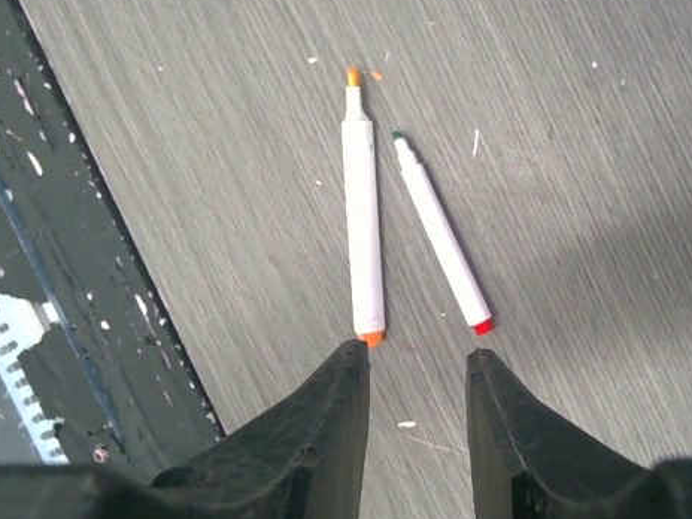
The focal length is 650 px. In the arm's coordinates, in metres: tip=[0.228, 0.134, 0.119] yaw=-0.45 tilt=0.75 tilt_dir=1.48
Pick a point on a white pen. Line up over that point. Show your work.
White pen: pixel (451, 257)
Where the gripper would land: (508, 281)
Gap right in the picture ≈ -0.023 m
Gap up in the picture ≈ 0.010 m
Picture right, in the arm's axes = (cos(yaw), sin(yaw)) = (cos(-0.45), sin(-0.45)) = (0.900, -0.435)
Picture up, in the arm's axes = (-sin(yaw), cos(yaw)) = (0.435, 0.900)
Move = gap right · picture right + gap up · picture up = -0.023 · (0.900, -0.435) + 0.010 · (0.435, 0.900) = (-0.016, 0.019) m
Goal = tip + move = (0.228, 0.134) + (-0.016, 0.019) = (0.212, 0.153) m
Distance to move = √((-0.016)² + 0.019²) = 0.025 m
Already lined up (within 0.02 m)? 0.025 ≥ 0.02, so no
